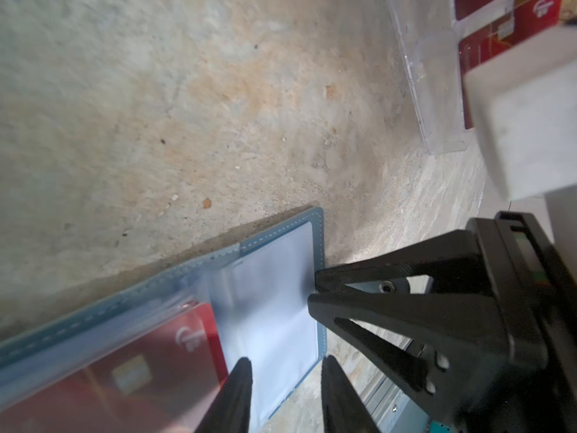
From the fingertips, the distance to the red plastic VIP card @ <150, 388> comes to 5 centimeters.
